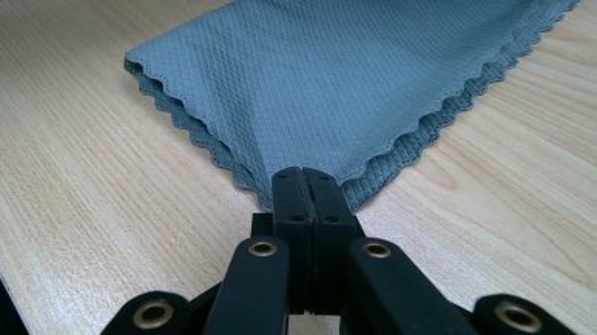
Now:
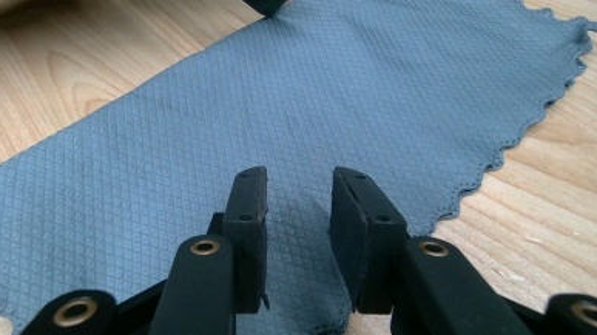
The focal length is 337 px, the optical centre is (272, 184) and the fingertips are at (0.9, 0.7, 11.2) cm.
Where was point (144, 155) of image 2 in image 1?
[266, 38]
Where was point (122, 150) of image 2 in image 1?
[251, 31]
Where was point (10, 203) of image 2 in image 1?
[181, 53]
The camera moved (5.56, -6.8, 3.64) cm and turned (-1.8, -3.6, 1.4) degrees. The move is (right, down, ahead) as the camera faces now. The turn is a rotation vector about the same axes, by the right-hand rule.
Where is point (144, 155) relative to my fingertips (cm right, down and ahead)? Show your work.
In image 1: (266, 38)
Lens distortion: small
Without the rotation = (266, 38) rotated by (1.8, 3.6, -1.4) degrees = (283, 25)
Parallax in x = 283 - 144 = 139 px
Pixels from centre = 283 - 272 = 11 px
Depth = (focal length * move right - pixels from centre * move ahead) / parallax = (337 * 5.56 - 11 * 3.64) / 139 = (1873.72 - 40.04) / 139 = 1833.68 / 139 = 13.2 cm
Right of the camera = (x - centre x) * depth / focal length = (144 - 272) * 13.2 / 337 = -5.0 cm
Down from the camera = (y - centre y) * depth / focal length = (155 - 184) * 13.2 / 337 = -1.1 cm
From the fingertips = (right, down, depth) - fingertips = (-5.0, -1.1, 13.2) - (0.9, 0.7, 11.2) = (-5.9, -1.8, 2.0) cm
Would closing now pinch that exact spot? no
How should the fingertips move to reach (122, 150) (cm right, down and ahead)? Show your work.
In image 1: (251, 31)
Lens distortion: small
Without the rotation = (251, 31) rotated by (1.8, 3.6, -1.4) degrees = (268, 19)
Parallax in x = 268 - 122 = 146 px
Pixels from centre = 268 - 272 = -4 px
Depth = (focal length * move right - pixels from centre * move ahead) / parallax = (337 * 5.56 - (-4) * 3.64) / 146 = (1873.72 - (-14.56)) / 146 = 1888.28 / 146 = 12.9 cm
Right of the camera = (x - centre x) * depth / focal length = (122 - 272) * 12.9 / 337 = -5.7 cm
Down from the camera = (y - centre y) * depth / focal length = (150 - 184) * 12.9 / 337 = -1.3 cm
From the fingertips = (right, down, depth) - fingertips = (-5.7, -1.3, 12.9) - (0.9, 0.7, 11.2) = (-6.6, -2.0, 1.7) cm
Would closing now pinch that exact spot? no
